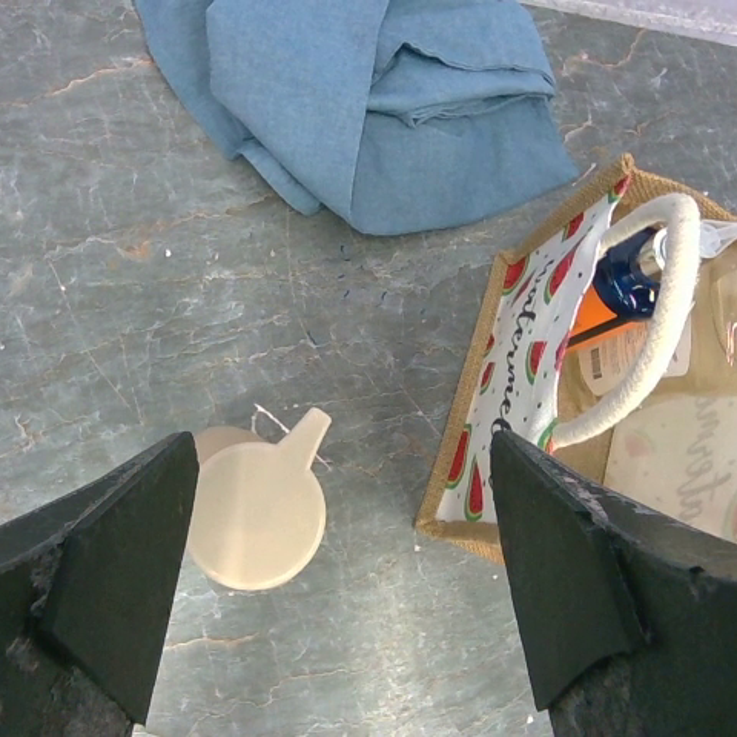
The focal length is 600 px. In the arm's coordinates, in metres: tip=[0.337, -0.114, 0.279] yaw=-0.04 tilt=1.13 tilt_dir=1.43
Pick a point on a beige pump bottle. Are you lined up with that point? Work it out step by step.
Beige pump bottle: pixel (257, 513)
Spot straight below the gripper: (307, 464)
Gap right in the image ≈ -0.016 m
Gap up in the image ≈ -0.016 m
Image right, in the arm's axes = (cos(yaw), sin(yaw)) = (cos(-0.04), sin(-0.04)) = (0.999, -0.040)
Image up, in the arm's axes = (-sin(yaw), cos(yaw)) = (0.040, 0.999)
Move = gap right · image right + gap up · image up = -0.016 · (0.999, -0.040) + (-0.016) · (0.040, 0.999) = (-0.017, -0.015) m
Goal = tip + move = (0.337, -0.114) + (-0.017, -0.015) = (0.320, -0.129) m
Distance to move = √((-0.017)² + (-0.015)²) = 0.023 m
Lined up (within 0.02 m)? 0.023 ≥ 0.02, so no
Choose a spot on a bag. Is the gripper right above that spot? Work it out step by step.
Bag: pixel (502, 392)
Spot straight below the gripper: (307, 464)
Gap right in the image ≈ 0.138 m
Gap up in the image ≈ 0.056 m
Image right, in the arm's axes = (cos(yaw), sin(yaw)) = (cos(-0.04), sin(-0.04)) = (0.999, -0.040)
Image up, in the arm's axes = (-sin(yaw), cos(yaw)) = (0.040, 0.999)
Move = gap right · image right + gap up · image up = 0.138 · (0.999, -0.040) + 0.056 · (0.040, 0.999) = (0.140, 0.050) m
Goal = tip + move = (0.337, -0.114) + (0.140, 0.050) = (0.477, -0.064) m
Distance to move = √(0.140² + 0.050²) = 0.149 m
Lined up (within 0.02 m)? 0.149 ≥ 0.02, so no
